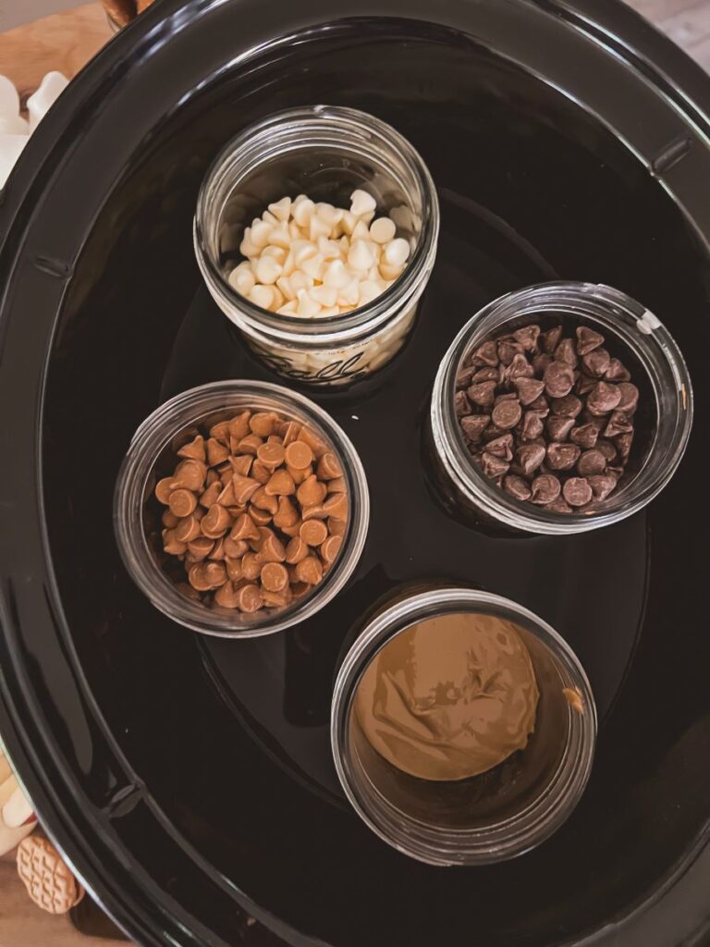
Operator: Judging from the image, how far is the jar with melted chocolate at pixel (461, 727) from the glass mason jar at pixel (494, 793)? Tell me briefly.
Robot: Approximately 26 mm.
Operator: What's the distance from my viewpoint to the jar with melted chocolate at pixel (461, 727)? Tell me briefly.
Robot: Depth: 383 mm.
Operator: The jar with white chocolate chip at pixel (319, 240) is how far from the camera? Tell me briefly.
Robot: The jar with white chocolate chip at pixel (319, 240) sits about 384 mm away.
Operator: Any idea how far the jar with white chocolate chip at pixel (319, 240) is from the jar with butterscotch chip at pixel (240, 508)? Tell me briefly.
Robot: Around 91 mm.
